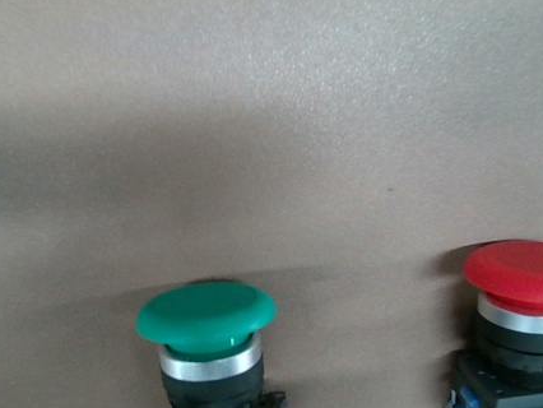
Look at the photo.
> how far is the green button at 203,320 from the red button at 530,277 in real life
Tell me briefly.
Somewhere around 88 mm.
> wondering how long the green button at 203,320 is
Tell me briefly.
I make the green button at 203,320 about 38 mm.
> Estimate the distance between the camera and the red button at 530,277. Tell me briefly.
131 mm, roughly.
